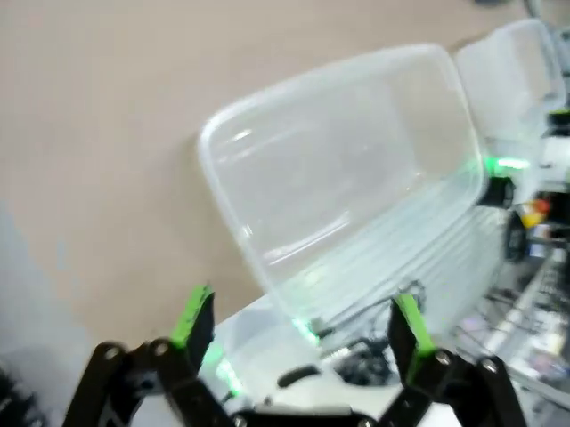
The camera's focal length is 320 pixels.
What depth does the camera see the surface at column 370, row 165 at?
Depth: 0.434m.
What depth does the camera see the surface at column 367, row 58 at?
Depth: 0.416m.
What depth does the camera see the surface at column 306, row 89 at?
Depth: 0.386m.
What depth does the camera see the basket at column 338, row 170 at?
Depth: 0.415m.
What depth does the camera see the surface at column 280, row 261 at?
Depth: 0.399m.
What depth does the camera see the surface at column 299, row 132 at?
Depth: 0.388m.
